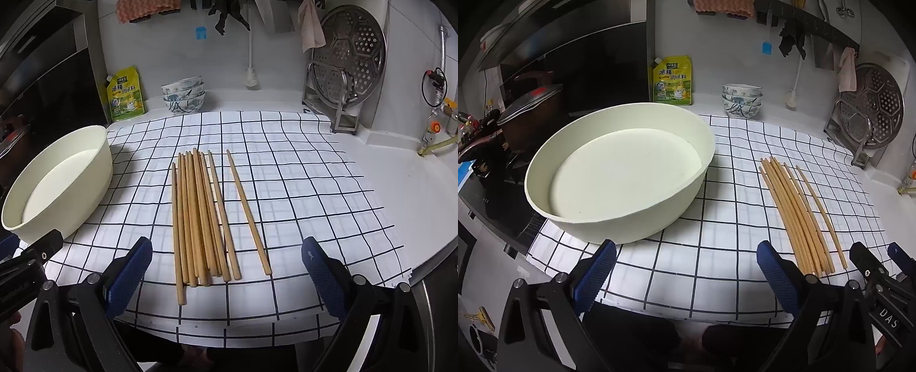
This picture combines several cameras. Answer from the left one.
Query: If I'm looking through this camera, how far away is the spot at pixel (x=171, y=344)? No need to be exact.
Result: about 5 in
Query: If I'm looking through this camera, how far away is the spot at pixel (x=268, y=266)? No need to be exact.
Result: about 7 in
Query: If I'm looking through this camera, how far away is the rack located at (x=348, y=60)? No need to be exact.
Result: about 12 in
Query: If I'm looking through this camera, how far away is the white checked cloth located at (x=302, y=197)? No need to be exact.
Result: about 10 in
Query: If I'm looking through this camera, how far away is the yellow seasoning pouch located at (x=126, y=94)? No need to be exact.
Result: about 20 in
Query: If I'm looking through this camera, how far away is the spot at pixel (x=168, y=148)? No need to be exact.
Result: about 15 in
